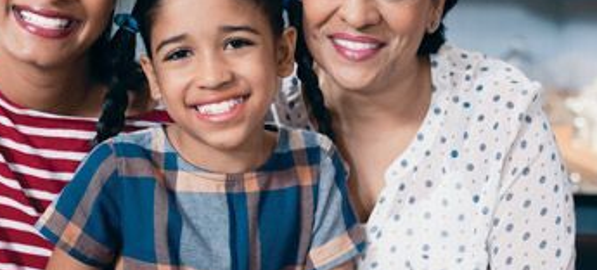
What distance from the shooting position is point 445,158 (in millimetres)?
1269

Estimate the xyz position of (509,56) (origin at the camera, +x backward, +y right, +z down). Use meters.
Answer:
(-3.36, 0.76, -0.28)

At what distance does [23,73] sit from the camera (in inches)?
47.2

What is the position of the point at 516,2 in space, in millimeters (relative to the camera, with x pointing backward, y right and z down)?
(-3361, 786, -478)

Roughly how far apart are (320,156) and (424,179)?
173 millimetres

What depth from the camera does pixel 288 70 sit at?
115cm

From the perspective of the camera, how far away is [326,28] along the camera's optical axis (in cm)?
120

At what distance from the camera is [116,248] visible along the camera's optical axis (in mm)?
1112

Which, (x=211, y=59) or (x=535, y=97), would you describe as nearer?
(x=211, y=59)

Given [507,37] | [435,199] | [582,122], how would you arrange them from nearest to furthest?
[435,199] → [582,122] → [507,37]

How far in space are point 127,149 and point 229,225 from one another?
15cm

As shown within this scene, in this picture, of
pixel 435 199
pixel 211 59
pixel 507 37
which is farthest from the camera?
pixel 507 37

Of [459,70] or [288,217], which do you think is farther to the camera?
[459,70]

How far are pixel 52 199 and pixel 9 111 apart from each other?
128mm

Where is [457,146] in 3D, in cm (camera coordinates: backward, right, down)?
(-127, 22, 2)

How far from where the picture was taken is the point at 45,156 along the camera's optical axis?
1.21m

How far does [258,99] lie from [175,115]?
101mm

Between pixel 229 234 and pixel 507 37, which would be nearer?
pixel 229 234

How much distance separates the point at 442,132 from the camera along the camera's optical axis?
129cm

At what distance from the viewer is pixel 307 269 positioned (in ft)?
3.79

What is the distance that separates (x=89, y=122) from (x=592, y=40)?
2.40m

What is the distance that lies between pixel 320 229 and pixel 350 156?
215 millimetres

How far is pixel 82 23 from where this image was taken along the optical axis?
3.81ft
